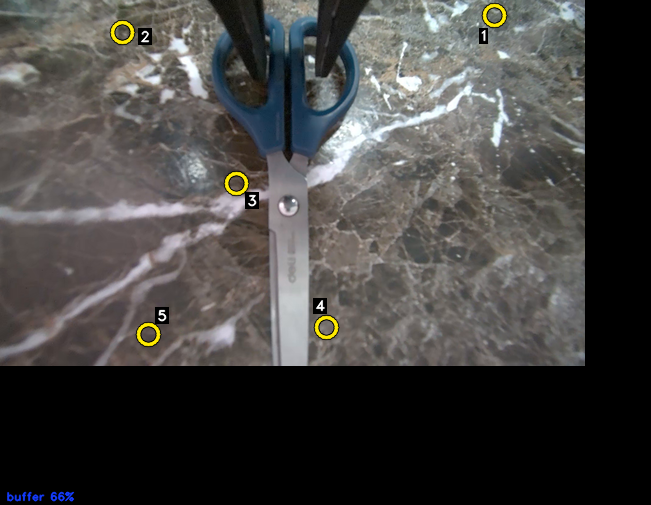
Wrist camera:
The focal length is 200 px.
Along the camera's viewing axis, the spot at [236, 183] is 8.3 centimeters out.
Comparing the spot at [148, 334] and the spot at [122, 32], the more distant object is the spot at [122, 32].
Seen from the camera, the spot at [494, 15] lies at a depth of 13.9 centimeters.
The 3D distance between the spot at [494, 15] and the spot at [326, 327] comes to 20.8 centimeters.
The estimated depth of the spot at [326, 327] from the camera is 7.0 centimeters.
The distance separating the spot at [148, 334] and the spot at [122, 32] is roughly 12.7 centimeters.
